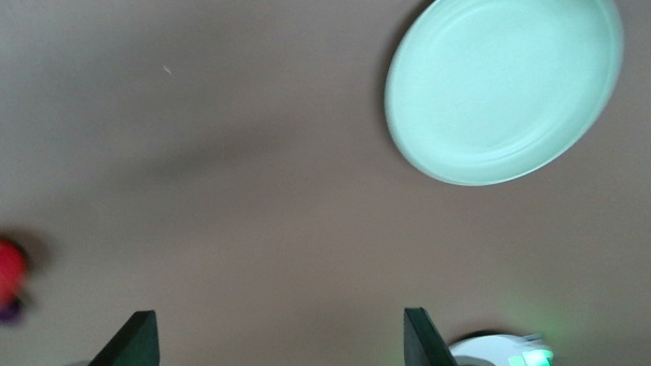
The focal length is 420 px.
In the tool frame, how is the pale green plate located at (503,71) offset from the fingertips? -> Right: 21.1 centimetres, up: 12.3 centimetres, forward: 27.1 centimetres.
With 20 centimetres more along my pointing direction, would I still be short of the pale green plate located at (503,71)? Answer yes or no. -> Yes.
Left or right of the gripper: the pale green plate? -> right
